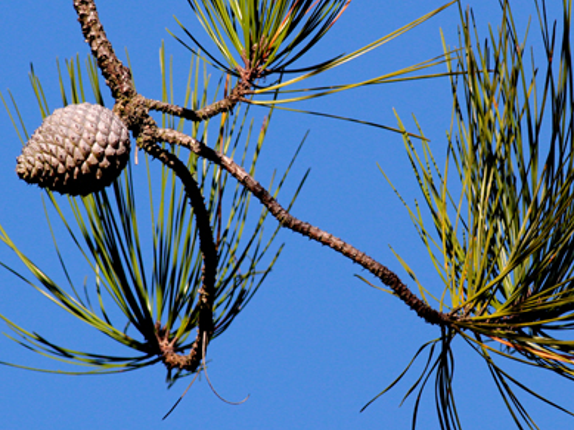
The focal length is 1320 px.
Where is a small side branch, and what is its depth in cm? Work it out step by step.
Pixel: (292, 220)
Opposite edges: (151, 120), (449, 324)
Span in the image = √((449 − 151)² + (324 − 120)²) = 361 px
True span ≈ 25.6 cm
Depth = focal length × true span ÷ span in the image = 1320 × 25.6 ÷ 361 = 93.6 cm
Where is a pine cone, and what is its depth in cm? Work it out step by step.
Pixel: (75, 151)
Opposite edges: (18, 172), (127, 130)
Span in the image = √((127 − 18)² + (172 − 130)²) = 117 px
True span ≈ 7.9 cm
Depth = focal length × true span ÷ span in the image = 1320 × 7.9 ÷ 117 = 89.1 cm
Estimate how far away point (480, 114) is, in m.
0.945
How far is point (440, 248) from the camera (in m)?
0.991
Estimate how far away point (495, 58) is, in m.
0.925
